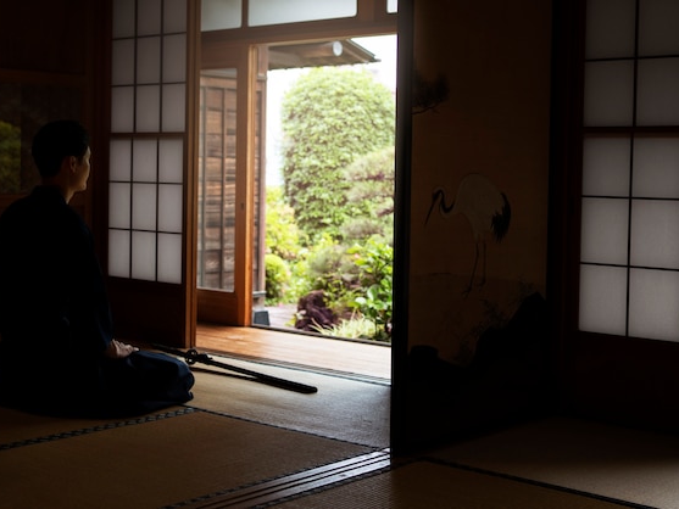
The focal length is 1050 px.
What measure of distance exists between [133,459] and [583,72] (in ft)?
8.09

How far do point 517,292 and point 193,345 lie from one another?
231 centimetres

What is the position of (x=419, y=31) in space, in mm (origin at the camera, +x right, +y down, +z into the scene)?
(286, -795, 3723)

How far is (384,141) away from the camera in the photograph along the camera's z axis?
11743 mm

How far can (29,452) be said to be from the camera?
3.59 m

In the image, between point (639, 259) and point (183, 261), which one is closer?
point (639, 259)

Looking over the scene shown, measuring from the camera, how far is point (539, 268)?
4470 millimetres

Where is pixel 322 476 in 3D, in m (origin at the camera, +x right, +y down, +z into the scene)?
(-0.06, 0.72, 3.39)

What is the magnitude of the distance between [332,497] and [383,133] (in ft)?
29.1

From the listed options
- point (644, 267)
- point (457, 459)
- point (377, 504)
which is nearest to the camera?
point (377, 504)

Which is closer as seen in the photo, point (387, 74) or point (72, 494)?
point (72, 494)

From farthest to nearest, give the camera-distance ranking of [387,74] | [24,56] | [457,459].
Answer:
[387,74] → [24,56] → [457,459]

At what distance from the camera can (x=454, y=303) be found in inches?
156

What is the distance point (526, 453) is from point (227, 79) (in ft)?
13.9

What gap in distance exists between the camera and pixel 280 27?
21.7 feet

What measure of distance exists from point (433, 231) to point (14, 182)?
10.3ft

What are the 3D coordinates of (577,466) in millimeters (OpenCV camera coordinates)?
(827, 740, 3653)

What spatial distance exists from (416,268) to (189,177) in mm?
2607

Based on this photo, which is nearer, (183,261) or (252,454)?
(252,454)

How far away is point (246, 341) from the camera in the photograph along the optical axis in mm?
6250

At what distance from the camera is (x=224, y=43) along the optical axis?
6993 millimetres

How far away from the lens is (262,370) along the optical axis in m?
5.22

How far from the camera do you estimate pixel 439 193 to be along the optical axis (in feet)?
12.6
